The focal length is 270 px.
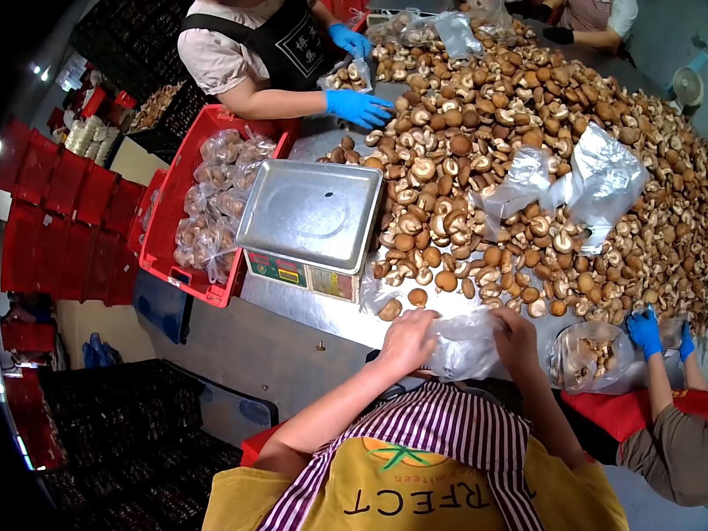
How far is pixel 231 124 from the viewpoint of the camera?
82.3 cm

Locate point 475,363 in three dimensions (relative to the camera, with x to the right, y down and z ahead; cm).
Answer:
(23.0, 19.2, 46.2)

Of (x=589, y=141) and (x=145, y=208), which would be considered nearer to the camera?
(x=589, y=141)

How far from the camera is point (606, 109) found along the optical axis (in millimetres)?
342

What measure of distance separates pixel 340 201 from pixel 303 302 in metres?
0.28

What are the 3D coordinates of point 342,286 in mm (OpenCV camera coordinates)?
(-27, 50, 640)

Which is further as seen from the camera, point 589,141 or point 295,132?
point 295,132

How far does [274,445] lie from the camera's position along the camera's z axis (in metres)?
0.34

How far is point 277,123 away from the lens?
0.80 m

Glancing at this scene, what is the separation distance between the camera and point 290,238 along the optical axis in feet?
2.07

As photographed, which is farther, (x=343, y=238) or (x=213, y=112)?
(x=213, y=112)

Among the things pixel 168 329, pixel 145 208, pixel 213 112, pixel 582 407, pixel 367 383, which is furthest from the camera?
pixel 168 329

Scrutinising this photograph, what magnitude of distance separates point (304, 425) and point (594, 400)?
33.54 inches

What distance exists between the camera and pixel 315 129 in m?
0.85

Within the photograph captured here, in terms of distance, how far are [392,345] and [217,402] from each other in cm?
161.8

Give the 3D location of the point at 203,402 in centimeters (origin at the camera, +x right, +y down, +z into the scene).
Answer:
(-106.9, 91.7, 148.8)

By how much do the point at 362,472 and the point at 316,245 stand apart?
0.48 metres

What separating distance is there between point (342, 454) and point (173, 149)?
1719 millimetres

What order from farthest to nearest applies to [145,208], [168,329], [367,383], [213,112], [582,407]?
[168,329]
[145,208]
[213,112]
[582,407]
[367,383]

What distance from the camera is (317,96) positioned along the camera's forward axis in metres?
0.60

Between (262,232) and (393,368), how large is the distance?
1.475ft

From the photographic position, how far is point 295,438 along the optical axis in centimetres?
36.0

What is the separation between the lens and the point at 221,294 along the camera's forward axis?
0.72 metres
